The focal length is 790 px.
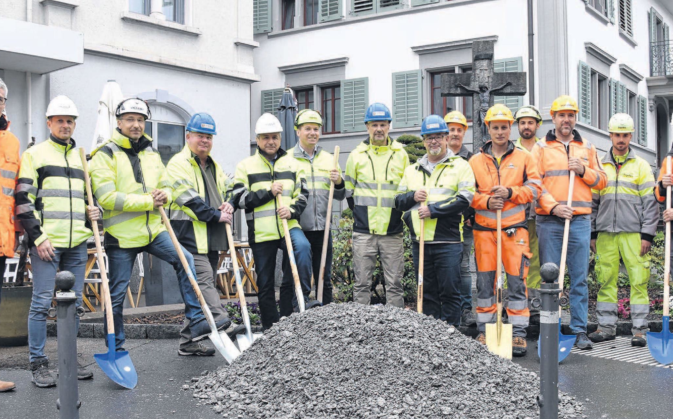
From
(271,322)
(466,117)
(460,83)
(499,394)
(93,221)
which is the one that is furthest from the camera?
(466,117)

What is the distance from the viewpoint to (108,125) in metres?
10.1

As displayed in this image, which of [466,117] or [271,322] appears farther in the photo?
[466,117]

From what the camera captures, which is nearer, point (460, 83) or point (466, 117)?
point (460, 83)

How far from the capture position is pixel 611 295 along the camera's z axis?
765 centimetres

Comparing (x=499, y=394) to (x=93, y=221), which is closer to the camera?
(x=499, y=394)

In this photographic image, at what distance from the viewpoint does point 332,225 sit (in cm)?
938

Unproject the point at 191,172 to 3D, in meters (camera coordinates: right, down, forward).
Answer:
(-1.30, -0.33, 7.08)

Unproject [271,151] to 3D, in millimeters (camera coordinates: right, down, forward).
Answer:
(-608, -540, 7355)

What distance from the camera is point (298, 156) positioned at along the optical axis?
7.48m

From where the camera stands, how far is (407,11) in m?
20.5

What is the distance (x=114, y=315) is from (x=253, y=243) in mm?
1500

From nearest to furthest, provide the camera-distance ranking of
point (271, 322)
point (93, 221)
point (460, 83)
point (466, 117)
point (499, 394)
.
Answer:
point (499, 394), point (93, 221), point (271, 322), point (460, 83), point (466, 117)

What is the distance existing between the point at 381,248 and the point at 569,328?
2.04 meters

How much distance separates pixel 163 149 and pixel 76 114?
10361 mm

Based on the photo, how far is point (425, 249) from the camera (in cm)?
735

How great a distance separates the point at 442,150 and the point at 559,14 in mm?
12413

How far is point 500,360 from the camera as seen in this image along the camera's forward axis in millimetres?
5829

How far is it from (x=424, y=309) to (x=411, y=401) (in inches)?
102

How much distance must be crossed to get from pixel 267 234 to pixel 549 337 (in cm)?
369

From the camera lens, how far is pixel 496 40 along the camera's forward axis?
62.9 ft

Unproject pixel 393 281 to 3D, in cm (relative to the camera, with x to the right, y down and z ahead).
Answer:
(54, 68, 747)

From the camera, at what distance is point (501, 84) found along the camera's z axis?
1059 cm
